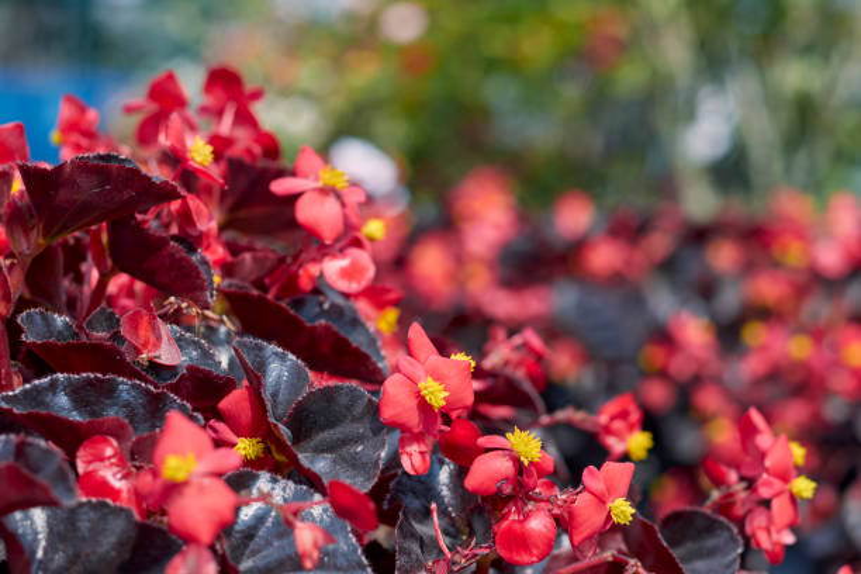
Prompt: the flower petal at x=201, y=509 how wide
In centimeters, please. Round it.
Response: The flower petal at x=201, y=509: about 2 centimeters.

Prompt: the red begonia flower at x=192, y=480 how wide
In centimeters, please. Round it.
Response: The red begonia flower at x=192, y=480: about 3 centimeters.

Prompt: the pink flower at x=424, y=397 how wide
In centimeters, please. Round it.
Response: The pink flower at x=424, y=397: about 3 centimeters.

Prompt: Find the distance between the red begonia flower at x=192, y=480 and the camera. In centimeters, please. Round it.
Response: 37 centimeters from the camera.

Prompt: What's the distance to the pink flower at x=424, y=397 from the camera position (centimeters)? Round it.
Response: Depth: 43 centimeters.

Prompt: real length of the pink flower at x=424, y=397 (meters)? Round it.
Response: I'd put the pink flower at x=424, y=397 at 0.05 meters.

